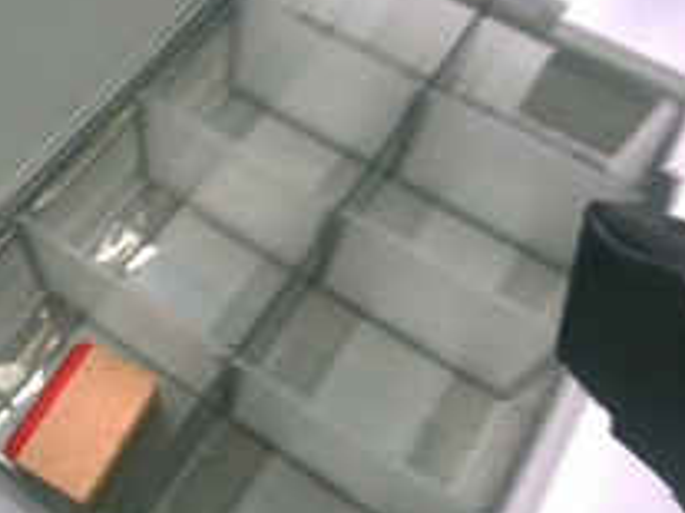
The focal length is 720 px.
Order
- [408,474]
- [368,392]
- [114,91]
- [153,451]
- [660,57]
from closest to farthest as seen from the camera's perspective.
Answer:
1. [408,474]
2. [153,451]
3. [368,392]
4. [114,91]
5. [660,57]

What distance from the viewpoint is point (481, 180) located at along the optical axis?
224 millimetres

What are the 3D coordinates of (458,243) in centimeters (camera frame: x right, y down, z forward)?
(3.5, -0.4, 23.4)

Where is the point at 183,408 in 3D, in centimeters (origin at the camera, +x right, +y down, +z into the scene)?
(-4.2, 4.1, 18.7)

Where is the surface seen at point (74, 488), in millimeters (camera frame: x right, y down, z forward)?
(-62, 54, 159)

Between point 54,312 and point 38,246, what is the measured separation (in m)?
0.033

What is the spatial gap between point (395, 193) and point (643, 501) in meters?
0.111

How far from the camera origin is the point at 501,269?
232 mm

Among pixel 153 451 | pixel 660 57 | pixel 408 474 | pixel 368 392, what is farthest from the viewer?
pixel 660 57

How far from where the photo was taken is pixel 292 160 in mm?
239

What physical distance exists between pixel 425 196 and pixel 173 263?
0.276ft

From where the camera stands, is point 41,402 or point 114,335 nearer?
point 41,402

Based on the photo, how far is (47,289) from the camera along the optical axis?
0.636 ft

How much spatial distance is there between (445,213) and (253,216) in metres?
0.066

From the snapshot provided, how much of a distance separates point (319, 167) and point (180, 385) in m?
0.090

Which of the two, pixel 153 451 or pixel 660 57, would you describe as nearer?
pixel 153 451

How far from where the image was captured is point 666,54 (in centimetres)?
29.5

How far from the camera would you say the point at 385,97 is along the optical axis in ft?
0.711

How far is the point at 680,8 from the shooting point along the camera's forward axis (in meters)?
0.309

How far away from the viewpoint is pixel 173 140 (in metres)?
0.197

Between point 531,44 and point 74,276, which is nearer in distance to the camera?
point 74,276

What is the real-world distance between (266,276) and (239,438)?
0.162 feet

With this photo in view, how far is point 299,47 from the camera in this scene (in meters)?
0.217
